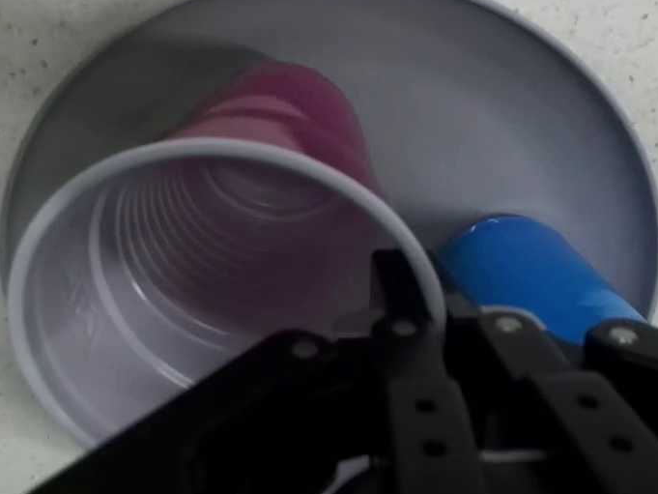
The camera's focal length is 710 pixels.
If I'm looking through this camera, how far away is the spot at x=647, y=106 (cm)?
Approximately 26.7 centimeters.

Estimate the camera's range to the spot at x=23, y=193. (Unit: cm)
About 26.9 centimeters.

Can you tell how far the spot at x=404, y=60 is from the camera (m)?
Roughly 0.252 meters.

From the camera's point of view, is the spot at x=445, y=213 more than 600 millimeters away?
No.

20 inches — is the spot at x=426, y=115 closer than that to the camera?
Yes.

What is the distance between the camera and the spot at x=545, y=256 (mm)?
Maybe 252 millimeters.

